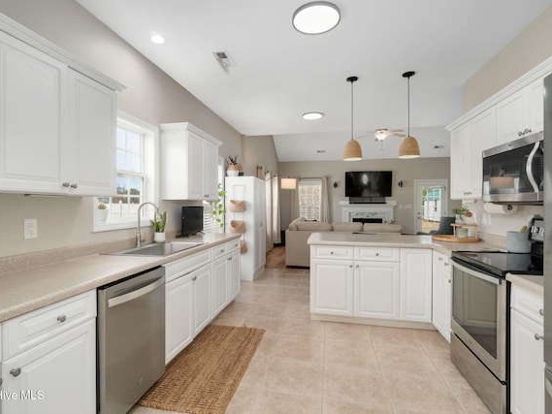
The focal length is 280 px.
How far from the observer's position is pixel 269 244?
26.7 ft

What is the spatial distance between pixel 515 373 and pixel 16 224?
301cm

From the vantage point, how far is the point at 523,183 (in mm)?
1914

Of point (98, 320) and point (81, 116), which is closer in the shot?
point (98, 320)

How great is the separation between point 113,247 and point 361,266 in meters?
2.45

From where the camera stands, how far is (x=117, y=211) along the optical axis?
2623 mm

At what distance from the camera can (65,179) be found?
1633 mm

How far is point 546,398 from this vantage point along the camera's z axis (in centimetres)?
115

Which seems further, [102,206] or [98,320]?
[102,206]

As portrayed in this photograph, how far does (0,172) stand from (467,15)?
3.24 meters

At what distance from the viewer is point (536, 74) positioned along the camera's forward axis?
6.50 feet

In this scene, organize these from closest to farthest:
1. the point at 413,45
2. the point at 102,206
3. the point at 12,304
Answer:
the point at 12,304 → the point at 102,206 → the point at 413,45

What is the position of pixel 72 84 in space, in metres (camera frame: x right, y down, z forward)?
(-1.25, -0.75, 1.67)

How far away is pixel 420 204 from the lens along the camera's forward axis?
954 centimetres

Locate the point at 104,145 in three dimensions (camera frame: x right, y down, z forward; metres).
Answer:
(-1.22, -0.43, 1.93)

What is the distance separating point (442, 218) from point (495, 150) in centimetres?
441

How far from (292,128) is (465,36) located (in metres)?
3.29

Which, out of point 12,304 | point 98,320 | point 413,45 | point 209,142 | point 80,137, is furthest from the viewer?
point 209,142

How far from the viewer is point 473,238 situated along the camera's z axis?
3028mm

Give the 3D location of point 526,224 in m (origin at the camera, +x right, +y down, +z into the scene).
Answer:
(2.09, 0.15, 2.44)

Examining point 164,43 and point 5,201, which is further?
point 164,43

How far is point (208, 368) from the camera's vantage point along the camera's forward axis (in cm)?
223

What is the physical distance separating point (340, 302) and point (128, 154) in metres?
2.73
